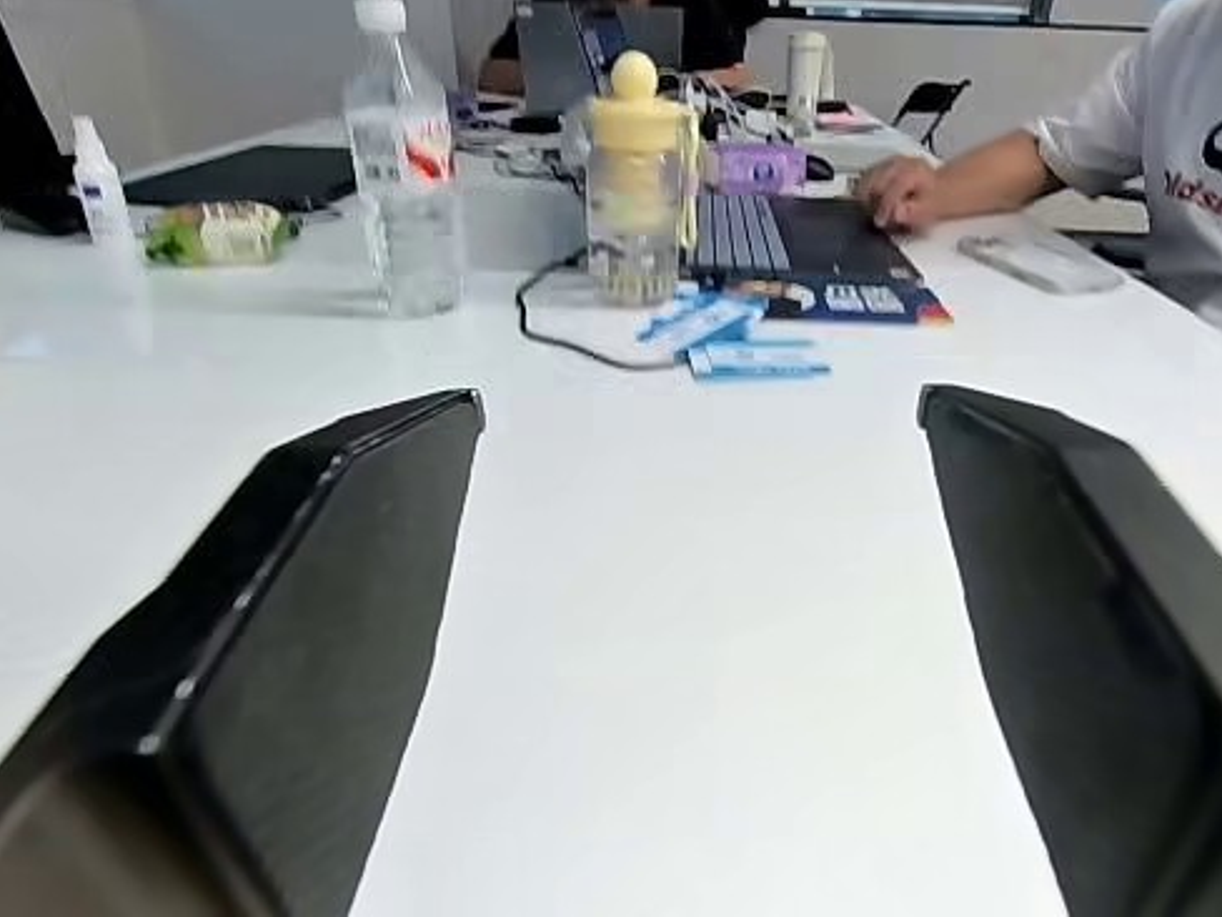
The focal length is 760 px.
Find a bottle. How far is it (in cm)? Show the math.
Position in the image: (404, 164)
Opposite edges: (355, 161), (452, 147)
Size in the image = sqrt((452 - 355)^2 + (161 - 147)^2) = 98 px
Real size: about 7.0 cm
Depth = focal length * real size / size in the image = 760 * 7.0 / 98 = 54.3 cm
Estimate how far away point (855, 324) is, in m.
0.64
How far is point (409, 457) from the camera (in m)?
0.08
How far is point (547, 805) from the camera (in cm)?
24.3
